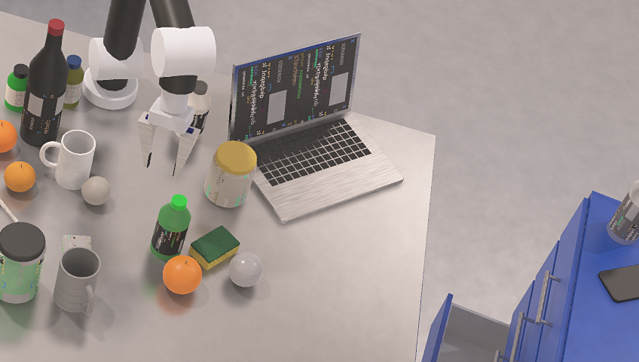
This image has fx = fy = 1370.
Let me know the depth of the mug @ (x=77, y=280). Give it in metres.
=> 2.43 m.
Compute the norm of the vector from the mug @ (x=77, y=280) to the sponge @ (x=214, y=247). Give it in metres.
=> 0.32 m.
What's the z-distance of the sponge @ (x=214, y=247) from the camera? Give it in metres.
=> 2.65 m.
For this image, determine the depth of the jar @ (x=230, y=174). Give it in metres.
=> 2.69 m.
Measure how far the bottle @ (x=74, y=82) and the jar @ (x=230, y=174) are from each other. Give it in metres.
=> 0.38 m.
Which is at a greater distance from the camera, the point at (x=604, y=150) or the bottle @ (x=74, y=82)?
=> The point at (x=604, y=150).
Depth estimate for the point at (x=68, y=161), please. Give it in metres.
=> 2.63 m.
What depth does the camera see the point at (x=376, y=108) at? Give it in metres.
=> 4.08 m.
